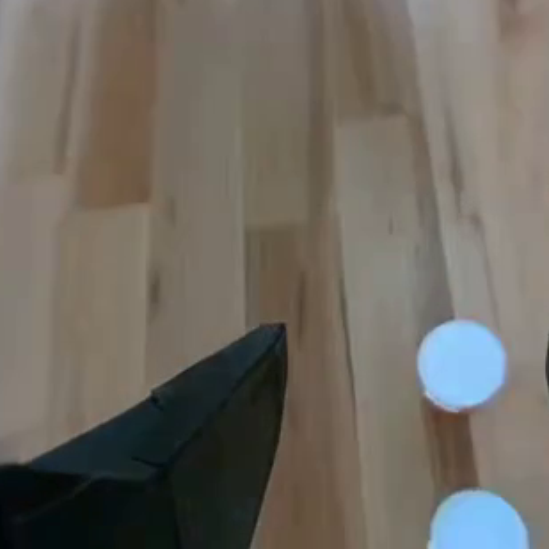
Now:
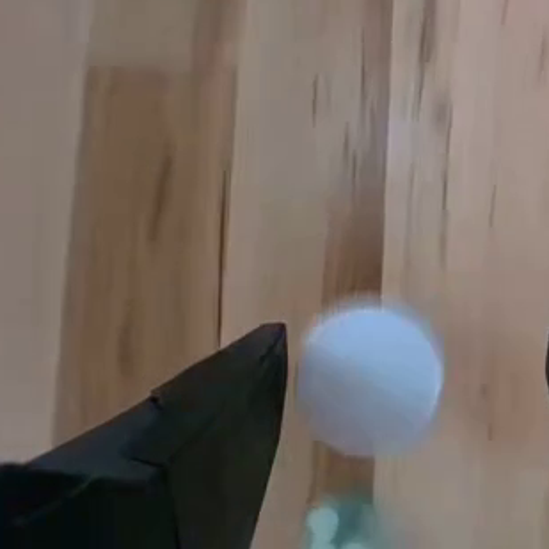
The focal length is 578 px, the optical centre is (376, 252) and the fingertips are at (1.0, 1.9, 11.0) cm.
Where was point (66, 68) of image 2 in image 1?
[231, 235]
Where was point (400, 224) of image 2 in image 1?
[463, 299]
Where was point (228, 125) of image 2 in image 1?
[338, 253]
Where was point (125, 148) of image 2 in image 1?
[274, 280]
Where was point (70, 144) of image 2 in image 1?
[239, 284]
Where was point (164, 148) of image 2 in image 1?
[299, 277]
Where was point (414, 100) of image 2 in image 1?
[456, 214]
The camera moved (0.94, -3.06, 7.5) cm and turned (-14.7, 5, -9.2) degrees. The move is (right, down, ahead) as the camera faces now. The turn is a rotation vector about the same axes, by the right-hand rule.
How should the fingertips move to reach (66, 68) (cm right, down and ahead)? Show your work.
Same point in image 1: (231, 235)
Lens distortion: small
With the camera's turn undone = (231, 235) rotated by (14.7, -5, 9.2) degrees = (185, 50)
Parallax in x = 185 - 66 = 119 px
Pixels from centre = 185 - 376 = -191 px
Depth = (focal length · move right - pixels from centre · move ahead) / parallax = (578 · 0.94 - (-191) · 7.5) / 119 = (543.32 - (-1432.5)) / 119 = 1975.82 / 119 = 16.6 cm
Right of the camera ≈ -9.0 cm
Down from the camera ≈ -5.4 cm
From the fingertips = (right, down, depth) - fingertips = (-9.0, -5.4, 16.6) - (1.0, 1.9, 11.0) = (-10.0, -7.3, 5.6) cm
Is that point where the fingertips would close? no
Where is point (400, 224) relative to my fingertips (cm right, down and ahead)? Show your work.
Same point in image 1: (463, 299)
Lens distortion: small
With the camera's turn undone = (463, 299) rotated by (14.7, -5, 9.2) degrees = (416, 160)
Parallax in y = 160 - 224 = -64 px
Pixels from centre = 160 - 252 = -92 px
Depth = (focal length · move down - pixels from centre · move ahead) / parallax = (578 · (-3.06) - (-92) · 7.5) / (-64) = (-1768.68 - (-690)) / (-64) = -1078.68 / (-64) = 16.9 cm
Right of the camera = (x - centre x) · depth / focal length = (400 - 376) · 16.9 / 578 = 0.7 cm
Down from the camera = (y - centre y) · depth / focal length = (224 - 252) · 16.9 / 578 = -0.8 cm
From the fingertips = (right, down, depth) - fingertips = (0.7, -0.8, 16.9) - (1.0, 1.9, 11.0) = (-0.3, -2.7, 5.9) cm
Is that point where the fingertips would close? no
